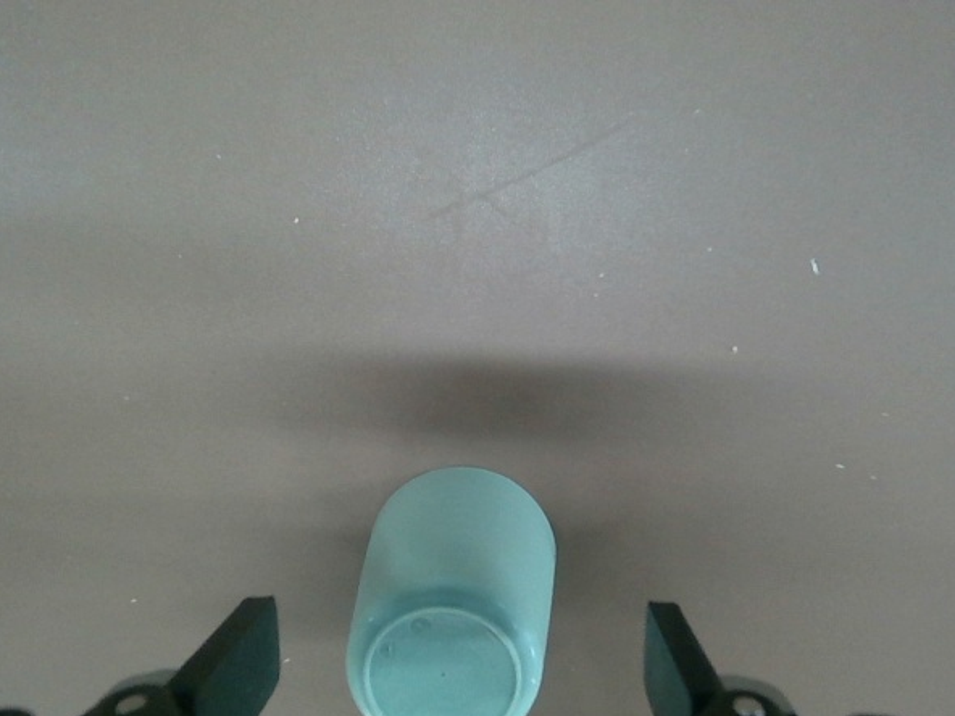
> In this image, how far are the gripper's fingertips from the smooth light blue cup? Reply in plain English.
approx 0.8 cm
